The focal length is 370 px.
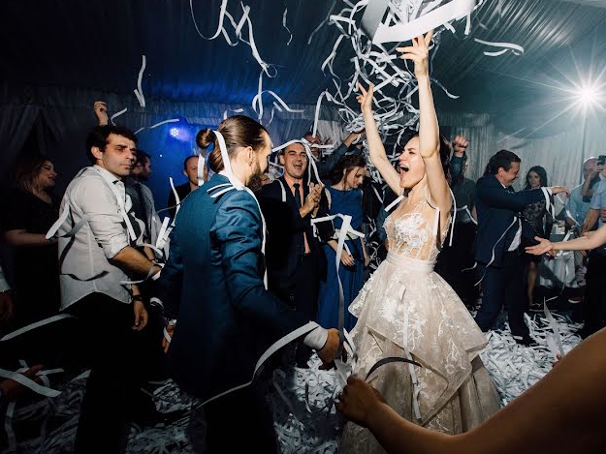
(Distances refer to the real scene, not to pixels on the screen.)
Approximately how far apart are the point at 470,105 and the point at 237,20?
7.00 meters

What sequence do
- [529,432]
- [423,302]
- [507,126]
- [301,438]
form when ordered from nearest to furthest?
1. [529,432]
2. [423,302]
3. [301,438]
4. [507,126]

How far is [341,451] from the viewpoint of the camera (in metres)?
1.86

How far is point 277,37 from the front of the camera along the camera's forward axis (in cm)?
486

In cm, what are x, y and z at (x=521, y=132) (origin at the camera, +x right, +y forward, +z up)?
(602, 948, 261)

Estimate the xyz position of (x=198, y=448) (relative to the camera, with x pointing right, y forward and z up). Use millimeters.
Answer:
(-746, 2723, -1628)

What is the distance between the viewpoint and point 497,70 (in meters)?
6.44

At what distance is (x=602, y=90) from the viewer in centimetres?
678

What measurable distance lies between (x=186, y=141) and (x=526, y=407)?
952 centimetres

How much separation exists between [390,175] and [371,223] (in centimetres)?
254

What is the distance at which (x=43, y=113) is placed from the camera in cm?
745

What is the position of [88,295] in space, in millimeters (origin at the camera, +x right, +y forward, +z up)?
(-1356, 2558, -454)

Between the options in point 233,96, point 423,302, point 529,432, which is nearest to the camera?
point 529,432

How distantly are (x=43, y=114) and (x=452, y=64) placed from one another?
727 cm

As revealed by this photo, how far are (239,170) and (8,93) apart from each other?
7.23 m

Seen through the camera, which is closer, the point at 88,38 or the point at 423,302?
the point at 423,302

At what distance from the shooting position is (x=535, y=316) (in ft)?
15.5

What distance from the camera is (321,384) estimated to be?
3416 millimetres

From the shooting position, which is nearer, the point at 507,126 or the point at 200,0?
the point at 200,0

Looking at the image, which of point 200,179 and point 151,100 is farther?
point 151,100

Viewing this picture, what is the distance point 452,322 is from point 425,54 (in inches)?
57.5

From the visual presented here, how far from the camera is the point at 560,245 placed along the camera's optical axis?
9.65 ft

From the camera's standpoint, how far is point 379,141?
8.92 ft
